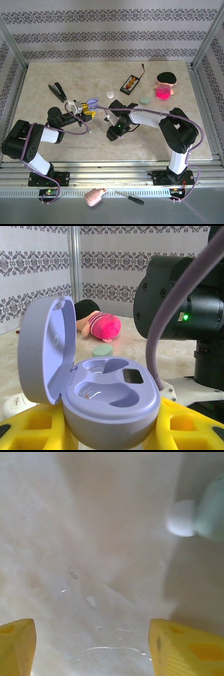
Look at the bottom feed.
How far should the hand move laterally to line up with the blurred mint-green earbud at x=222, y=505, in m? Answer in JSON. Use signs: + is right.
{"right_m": 0.037}
